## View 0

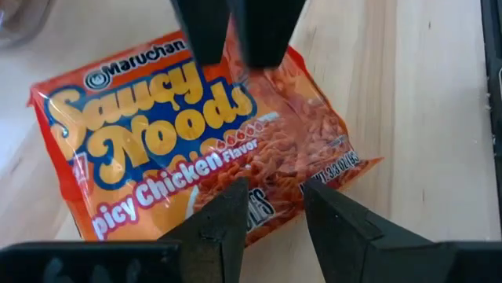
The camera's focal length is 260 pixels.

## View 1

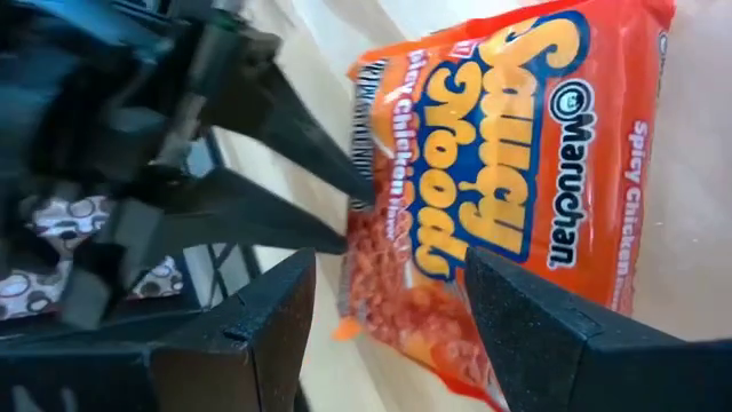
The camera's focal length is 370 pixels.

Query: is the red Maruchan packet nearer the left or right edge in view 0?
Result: left
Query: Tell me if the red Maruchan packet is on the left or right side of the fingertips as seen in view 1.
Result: right
